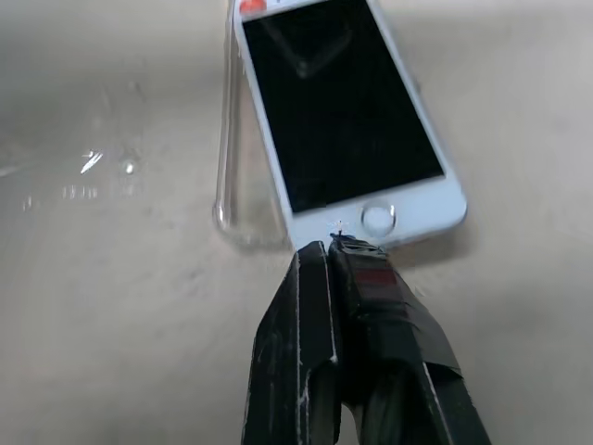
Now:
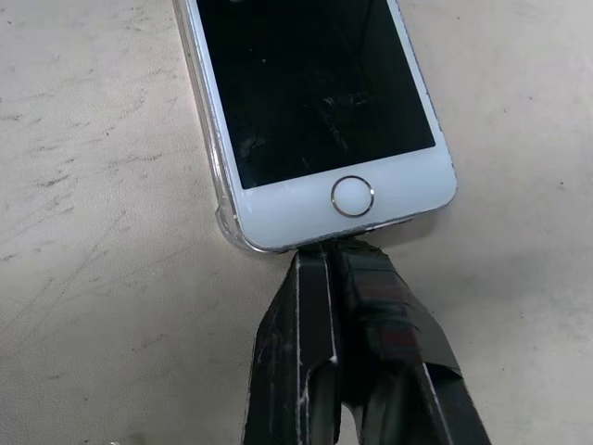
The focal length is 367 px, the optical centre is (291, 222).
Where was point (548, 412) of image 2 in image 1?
out of view
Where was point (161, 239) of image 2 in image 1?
hidden
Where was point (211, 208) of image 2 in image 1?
hidden
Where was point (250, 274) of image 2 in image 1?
hidden
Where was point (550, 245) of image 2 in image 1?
out of view
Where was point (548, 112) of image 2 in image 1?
out of view
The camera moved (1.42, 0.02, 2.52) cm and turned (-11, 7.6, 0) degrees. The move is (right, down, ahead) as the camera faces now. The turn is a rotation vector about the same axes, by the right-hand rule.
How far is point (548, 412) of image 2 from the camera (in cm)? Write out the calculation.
Match in image 1: out of view, so can't triangulate
Depth ≈ 10.7 cm
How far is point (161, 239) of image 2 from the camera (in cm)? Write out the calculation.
Match in image 1: hidden, so can't triangulate
Depth ≈ 9.6 cm
